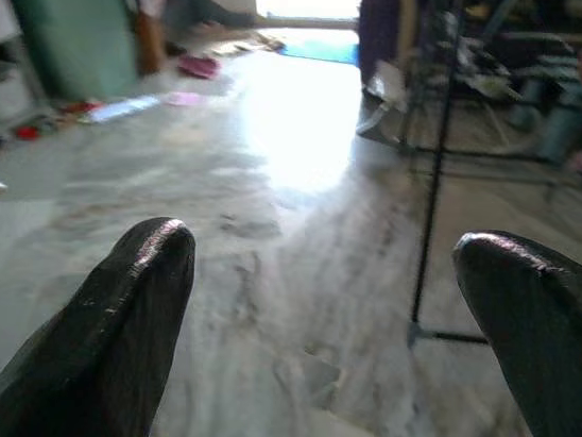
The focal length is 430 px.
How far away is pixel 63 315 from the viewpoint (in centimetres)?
6.6

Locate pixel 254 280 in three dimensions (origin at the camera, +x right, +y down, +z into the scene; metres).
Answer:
(-0.091, 0.156, 1.100)

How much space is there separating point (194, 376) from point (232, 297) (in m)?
0.21

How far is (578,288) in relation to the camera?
0.222ft

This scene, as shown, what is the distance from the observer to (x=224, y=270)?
1124 millimetres

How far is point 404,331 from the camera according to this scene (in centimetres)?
97.4

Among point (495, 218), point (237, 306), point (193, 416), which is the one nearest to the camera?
point (193, 416)

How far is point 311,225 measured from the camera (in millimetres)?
1254

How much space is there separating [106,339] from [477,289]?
0.247 feet

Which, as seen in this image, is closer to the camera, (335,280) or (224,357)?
(224,357)

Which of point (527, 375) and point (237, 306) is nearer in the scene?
point (527, 375)

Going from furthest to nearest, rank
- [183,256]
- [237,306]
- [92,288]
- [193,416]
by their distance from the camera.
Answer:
[237,306]
[193,416]
[183,256]
[92,288]

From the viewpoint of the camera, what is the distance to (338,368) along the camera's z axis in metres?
0.91

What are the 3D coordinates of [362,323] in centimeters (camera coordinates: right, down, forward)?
(16.6, 24.3, 99.3)

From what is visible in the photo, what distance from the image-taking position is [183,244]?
0.310 feet

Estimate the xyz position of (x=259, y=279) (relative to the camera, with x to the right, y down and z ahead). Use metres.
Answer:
(-0.078, 0.154, 1.100)

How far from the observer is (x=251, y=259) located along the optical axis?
1.15 metres

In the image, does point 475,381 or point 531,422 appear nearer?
point 531,422

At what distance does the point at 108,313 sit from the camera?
64 mm

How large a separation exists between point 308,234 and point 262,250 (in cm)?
13.9

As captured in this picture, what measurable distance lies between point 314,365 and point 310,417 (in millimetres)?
110

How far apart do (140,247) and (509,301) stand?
0.07 metres

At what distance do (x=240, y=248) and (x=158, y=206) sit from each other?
0.32 meters
